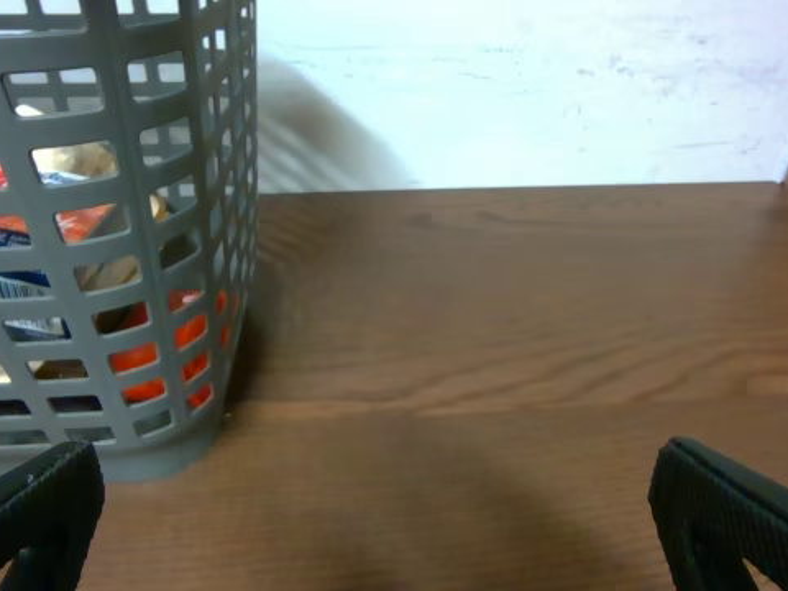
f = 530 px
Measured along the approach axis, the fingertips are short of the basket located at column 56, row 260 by 10.4 centimeters.
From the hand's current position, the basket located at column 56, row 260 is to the left.
